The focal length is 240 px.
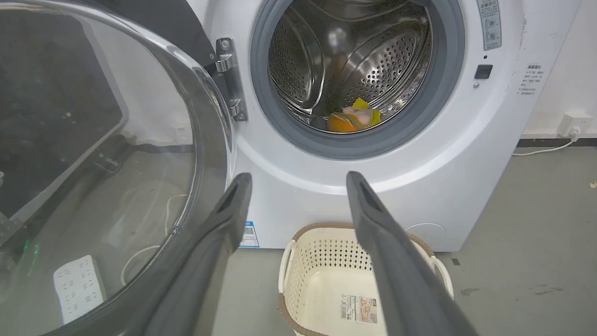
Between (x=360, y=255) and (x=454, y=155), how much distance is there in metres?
0.317

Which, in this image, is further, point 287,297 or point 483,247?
point 483,247

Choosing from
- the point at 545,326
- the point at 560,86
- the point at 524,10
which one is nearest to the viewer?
the point at 524,10

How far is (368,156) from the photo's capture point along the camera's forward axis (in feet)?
1.581

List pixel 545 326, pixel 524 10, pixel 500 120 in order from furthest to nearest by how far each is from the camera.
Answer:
pixel 545 326 > pixel 500 120 > pixel 524 10

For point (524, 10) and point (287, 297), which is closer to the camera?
point (524, 10)

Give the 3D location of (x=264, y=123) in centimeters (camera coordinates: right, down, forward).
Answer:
(-6.5, -8.4, 45.9)

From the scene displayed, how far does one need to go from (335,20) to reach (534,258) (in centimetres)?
85.1

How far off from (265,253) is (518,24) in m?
0.710

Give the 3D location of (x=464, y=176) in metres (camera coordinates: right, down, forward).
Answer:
(0.330, 0.017, 0.465)

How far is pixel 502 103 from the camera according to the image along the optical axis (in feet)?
1.224

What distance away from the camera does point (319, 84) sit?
2.574 ft

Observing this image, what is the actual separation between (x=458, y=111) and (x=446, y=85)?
0.187ft

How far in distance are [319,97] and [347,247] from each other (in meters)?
0.490

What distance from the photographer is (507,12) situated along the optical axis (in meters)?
0.314

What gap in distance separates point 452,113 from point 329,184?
0.882ft

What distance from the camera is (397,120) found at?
1.533 ft

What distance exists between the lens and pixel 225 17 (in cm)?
35.9

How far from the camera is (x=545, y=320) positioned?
0.489 m

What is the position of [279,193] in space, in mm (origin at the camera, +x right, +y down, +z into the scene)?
(-43, 58, 536)

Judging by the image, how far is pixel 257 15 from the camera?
0.355 metres

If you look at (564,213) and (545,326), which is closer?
(545,326)

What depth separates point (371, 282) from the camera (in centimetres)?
59.2
